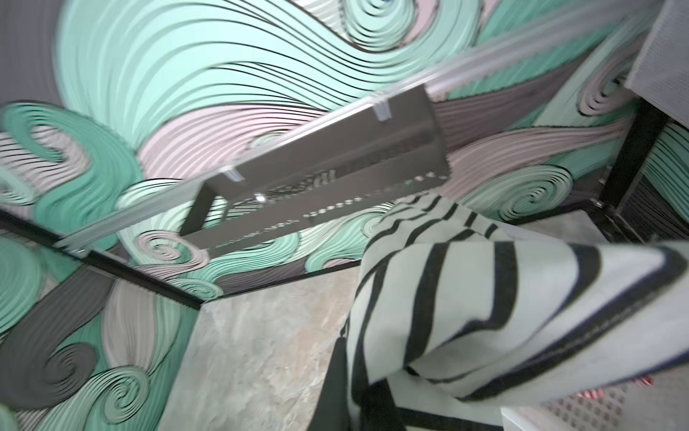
**Question:** Tell which is farther away: the spot at pixel (228, 232) or the spot at pixel (490, 182).
[1] the spot at pixel (490, 182)
[2] the spot at pixel (228, 232)
**Answer:** [1] the spot at pixel (490, 182)

**Question:** Which of the spot at pixel (136, 52) or the spot at pixel (465, 192) is the shorter distance from the camera?
[1] the spot at pixel (136, 52)
[2] the spot at pixel (465, 192)
**Answer:** [1] the spot at pixel (136, 52)

**Question:** Estimate the real-world distance between the spot at pixel (490, 182) and the spot at pixel (293, 271).
[1] 59 centimeters
[2] 110 centimeters
**Answer:** [1] 59 centimeters

**Question:** From the spot at pixel (228, 232), how far is the spot at pixel (465, 192)?
[1] 26 centimeters
[2] 48 centimeters
**Answer:** [2] 48 centimeters

**Question:** The spot at pixel (421, 188) — depth?
[1] 7 centimeters
[2] 65 centimeters
[3] 15 centimeters
[4] 31 centimeters
**Answer:** [4] 31 centimeters

**Question:** what depth is the spot at pixel (293, 271) at
[1] 41 centimeters
[2] 77 centimeters
[3] 268 centimeters
[4] 143 centimeters
**Answer:** [2] 77 centimeters

**Question:** How far from the camera would you say the spot at pixel (251, 309) is?
[1] 48 centimeters
[2] 75 centimeters
**Answer:** [2] 75 centimeters

**Question:** How far is it from the spot at pixel (421, 188) over to the spot at pixel (136, 52)?
[1] 81 centimeters
[2] 43 centimeters
**Answer:** [2] 43 centimeters

